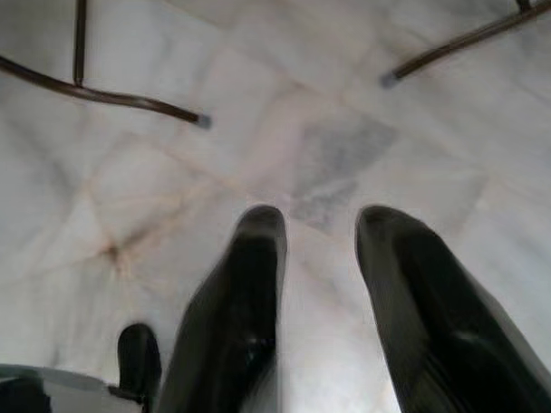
Q: hey which is further back, the surface at (288, 362) or the surface at (432, 84)
A: the surface at (432, 84)
Q: What is the distance between the camera and the surface at (161, 133) (centimeters)?
A: 75.6 centimeters
Q: How far off is the surface at (44, 235) from whoever took this picture (centimeters)?
A: 71.6 centimeters
Q: What is the Euclidean distance between the surface at (67, 268) and the surface at (43, 356) (centimeters)?
A: 15.8 centimeters
